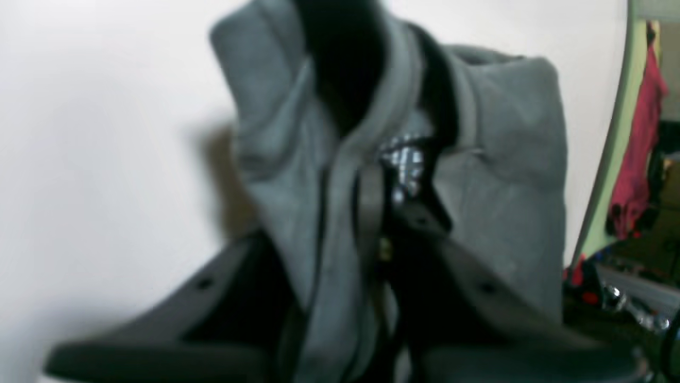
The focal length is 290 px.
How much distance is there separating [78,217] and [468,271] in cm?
10.1

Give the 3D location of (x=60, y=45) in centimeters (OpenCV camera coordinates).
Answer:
(-6.9, -3.6, 6.8)

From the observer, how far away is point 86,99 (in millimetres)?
73

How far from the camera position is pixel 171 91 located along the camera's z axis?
8.4cm

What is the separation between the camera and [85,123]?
73 millimetres

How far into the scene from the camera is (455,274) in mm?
67

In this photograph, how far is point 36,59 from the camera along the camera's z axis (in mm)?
66

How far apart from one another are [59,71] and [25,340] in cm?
6.9

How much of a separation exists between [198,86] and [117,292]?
6.5 cm

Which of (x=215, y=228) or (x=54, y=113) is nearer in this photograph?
(x=54, y=113)

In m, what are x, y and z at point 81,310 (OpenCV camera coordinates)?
(-0.074, 0.033, 0.080)

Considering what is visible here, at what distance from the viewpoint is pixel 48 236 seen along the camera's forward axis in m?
0.072

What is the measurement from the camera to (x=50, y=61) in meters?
0.067

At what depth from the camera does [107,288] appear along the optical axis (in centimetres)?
8.2

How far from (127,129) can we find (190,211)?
2.9 cm

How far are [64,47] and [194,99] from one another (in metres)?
0.030

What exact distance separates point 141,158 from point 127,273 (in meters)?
0.035

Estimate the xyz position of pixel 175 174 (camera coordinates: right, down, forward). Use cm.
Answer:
(-5.2, -0.6, 8.9)

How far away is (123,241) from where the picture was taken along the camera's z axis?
0.271ft
